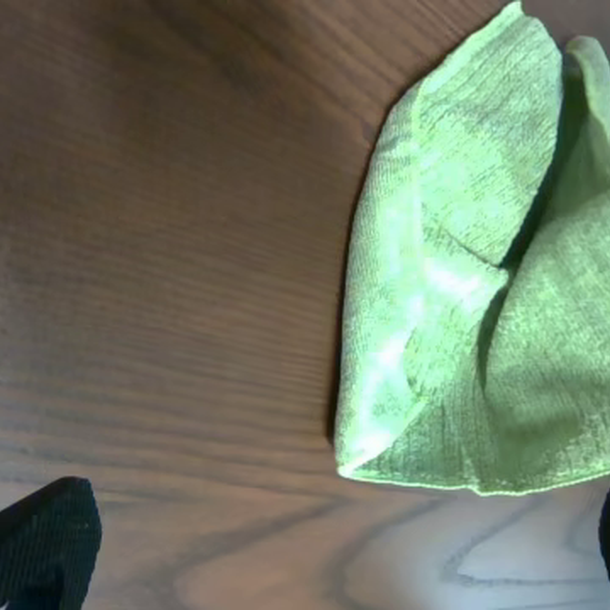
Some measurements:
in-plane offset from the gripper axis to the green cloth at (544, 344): 11.5 centimetres to the right, then 8.3 centimetres down
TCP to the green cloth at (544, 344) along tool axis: 19.7 centimetres
